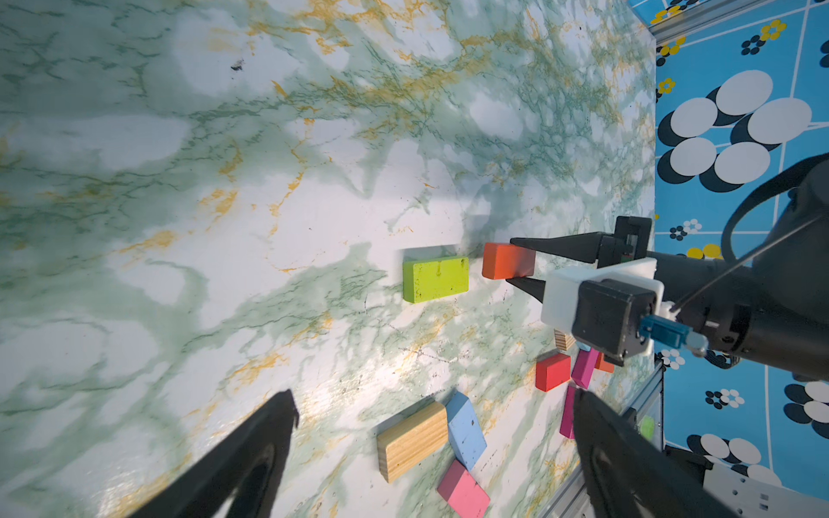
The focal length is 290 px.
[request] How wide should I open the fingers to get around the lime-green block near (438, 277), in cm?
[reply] The lime-green block near (438, 277): about 3.0 cm.
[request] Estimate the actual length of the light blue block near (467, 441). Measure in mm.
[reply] It comes to about 65 mm.
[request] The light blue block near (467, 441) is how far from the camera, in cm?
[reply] Looks like 26.8 cm.
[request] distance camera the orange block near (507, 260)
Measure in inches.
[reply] The orange block near (507, 260) sits about 10.1 in away.
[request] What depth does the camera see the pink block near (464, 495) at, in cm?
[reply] 26.6 cm or so.
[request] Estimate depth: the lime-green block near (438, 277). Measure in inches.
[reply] About 9.4 in.
